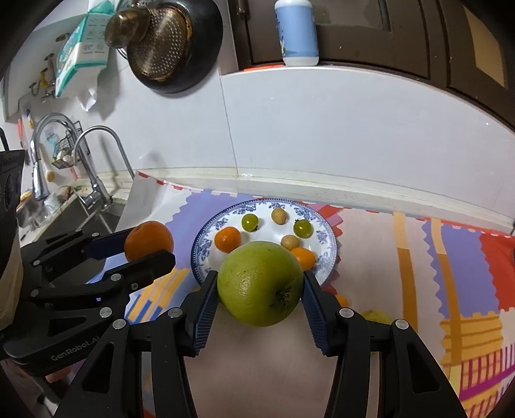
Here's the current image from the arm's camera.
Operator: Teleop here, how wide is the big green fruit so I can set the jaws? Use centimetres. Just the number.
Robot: 5
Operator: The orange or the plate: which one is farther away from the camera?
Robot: plate
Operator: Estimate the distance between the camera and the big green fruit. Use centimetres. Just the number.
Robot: 9
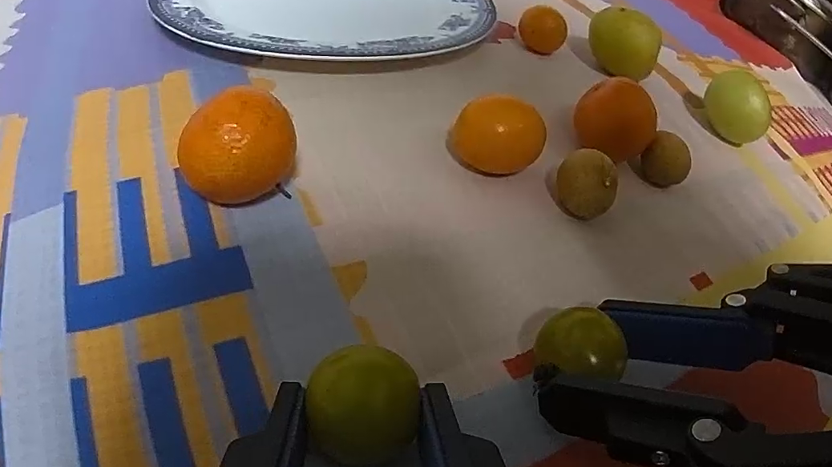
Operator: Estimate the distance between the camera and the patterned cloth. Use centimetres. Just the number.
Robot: 11
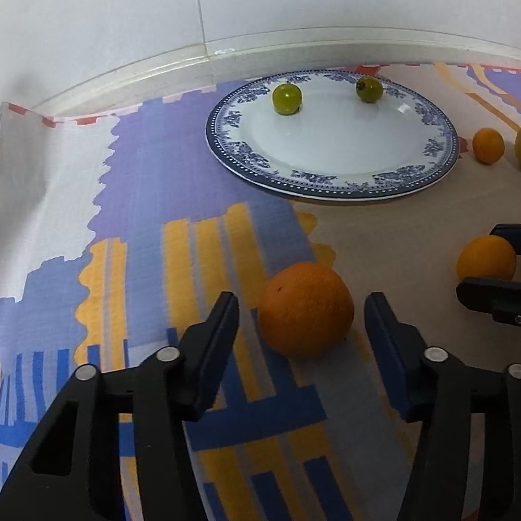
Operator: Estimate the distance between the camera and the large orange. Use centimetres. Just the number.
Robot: 11
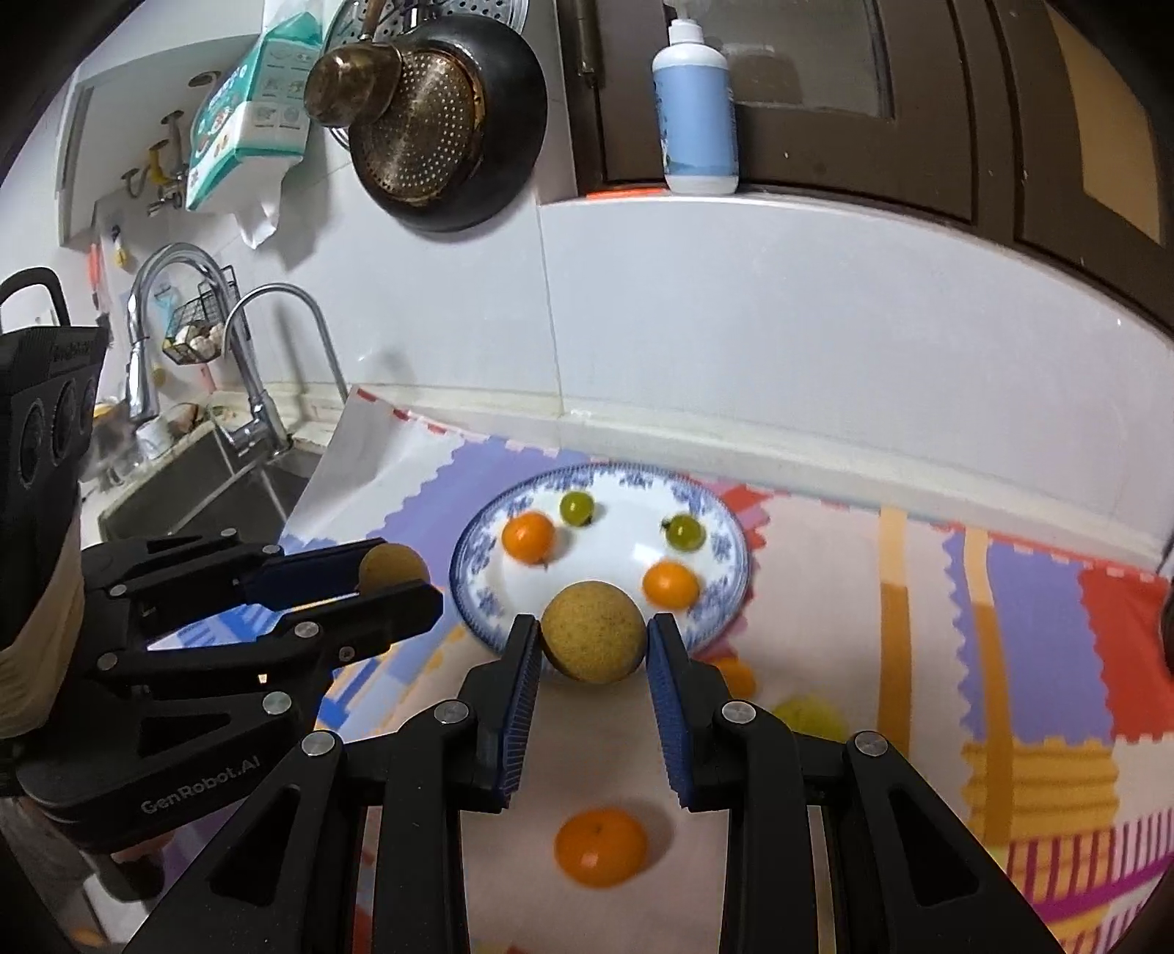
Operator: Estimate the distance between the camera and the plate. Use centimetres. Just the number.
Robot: 29
